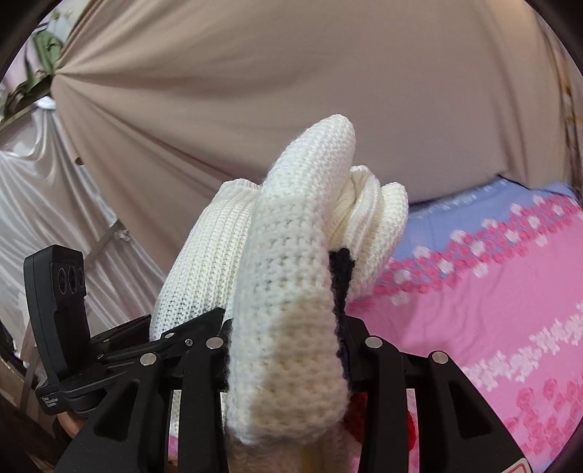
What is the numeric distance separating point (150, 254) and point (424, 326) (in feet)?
3.07

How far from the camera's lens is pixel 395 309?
0.42m

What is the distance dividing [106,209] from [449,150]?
114.3 cm

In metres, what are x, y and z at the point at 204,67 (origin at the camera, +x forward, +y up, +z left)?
(0.347, 0.383, 0.191)

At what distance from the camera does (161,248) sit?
0.81 m

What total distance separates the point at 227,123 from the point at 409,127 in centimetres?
41.0

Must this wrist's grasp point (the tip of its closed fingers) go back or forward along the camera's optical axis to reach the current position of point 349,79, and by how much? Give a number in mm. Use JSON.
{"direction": "forward", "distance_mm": 217}

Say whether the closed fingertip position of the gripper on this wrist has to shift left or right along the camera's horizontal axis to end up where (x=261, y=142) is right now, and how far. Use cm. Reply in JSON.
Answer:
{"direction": "left", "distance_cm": 7.7}

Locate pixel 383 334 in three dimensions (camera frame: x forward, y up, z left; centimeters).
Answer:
(39.5, -17.8, -17.7)

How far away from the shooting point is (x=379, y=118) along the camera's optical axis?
0.39 metres

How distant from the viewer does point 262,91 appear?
0.39 m

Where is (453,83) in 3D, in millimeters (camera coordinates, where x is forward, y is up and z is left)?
(277, 326, -323)

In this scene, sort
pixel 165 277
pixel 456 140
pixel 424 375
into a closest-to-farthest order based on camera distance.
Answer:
pixel 424 375
pixel 456 140
pixel 165 277

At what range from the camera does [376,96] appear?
35.9cm

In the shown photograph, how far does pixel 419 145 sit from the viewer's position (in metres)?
0.40

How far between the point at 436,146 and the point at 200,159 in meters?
0.60

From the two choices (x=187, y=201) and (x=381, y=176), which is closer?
(x=381, y=176)

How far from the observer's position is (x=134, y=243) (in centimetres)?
77.2

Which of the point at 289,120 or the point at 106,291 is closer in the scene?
the point at 289,120

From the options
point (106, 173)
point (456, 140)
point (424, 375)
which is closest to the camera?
point (424, 375)

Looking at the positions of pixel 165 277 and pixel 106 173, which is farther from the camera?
pixel 165 277

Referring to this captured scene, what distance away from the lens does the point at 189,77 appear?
366mm

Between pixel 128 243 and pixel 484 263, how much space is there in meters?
1.16

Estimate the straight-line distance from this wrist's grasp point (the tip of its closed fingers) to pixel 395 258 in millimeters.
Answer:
450

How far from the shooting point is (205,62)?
336 millimetres

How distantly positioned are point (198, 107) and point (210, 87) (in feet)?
0.20

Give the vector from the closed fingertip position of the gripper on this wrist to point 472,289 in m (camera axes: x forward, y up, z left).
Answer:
(0.209, -0.052, -0.357)
